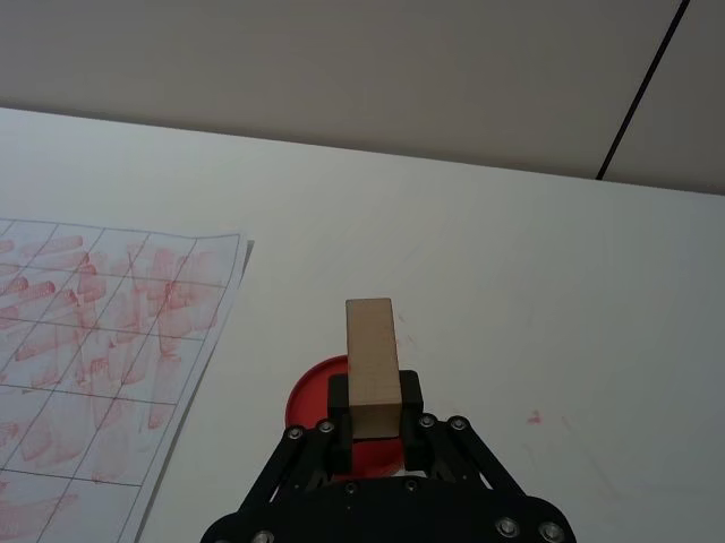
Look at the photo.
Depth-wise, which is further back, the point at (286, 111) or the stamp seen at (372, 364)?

the point at (286, 111)

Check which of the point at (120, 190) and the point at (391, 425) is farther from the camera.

the point at (120, 190)

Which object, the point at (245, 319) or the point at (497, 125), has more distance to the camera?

the point at (497, 125)

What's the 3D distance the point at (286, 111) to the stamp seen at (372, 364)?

0.261 meters

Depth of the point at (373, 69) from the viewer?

0.320 meters

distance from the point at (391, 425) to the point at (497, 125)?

0.256 meters

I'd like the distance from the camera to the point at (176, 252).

0.294 meters

